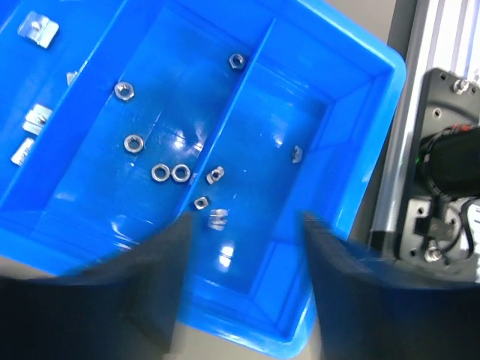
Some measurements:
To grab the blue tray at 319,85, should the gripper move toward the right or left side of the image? Right.
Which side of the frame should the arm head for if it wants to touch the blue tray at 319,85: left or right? Right.
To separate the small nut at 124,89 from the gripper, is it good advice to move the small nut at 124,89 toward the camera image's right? No.
